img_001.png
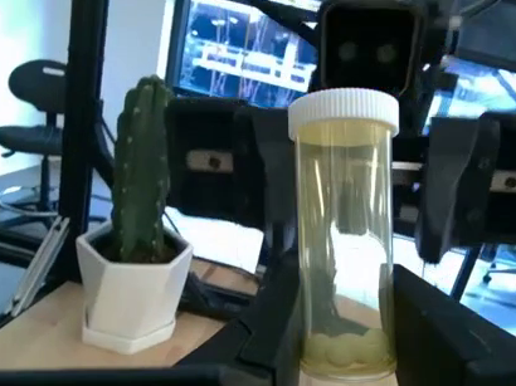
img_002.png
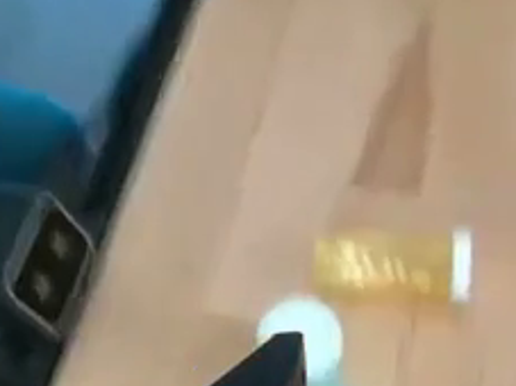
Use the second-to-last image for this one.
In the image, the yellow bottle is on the right.
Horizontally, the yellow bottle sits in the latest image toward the right.
